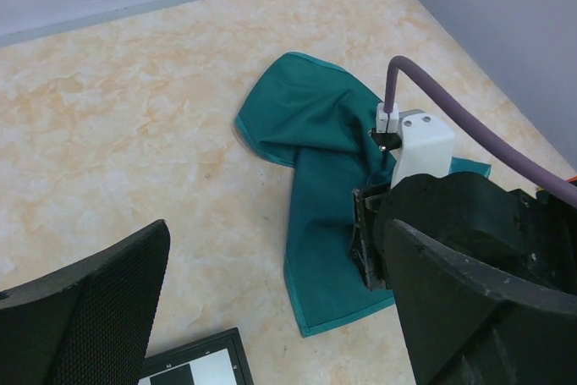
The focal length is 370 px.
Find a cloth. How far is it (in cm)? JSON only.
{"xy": [306, 114], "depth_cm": 47.2}
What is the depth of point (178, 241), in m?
0.394
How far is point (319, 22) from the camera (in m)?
0.606
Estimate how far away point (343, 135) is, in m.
0.485
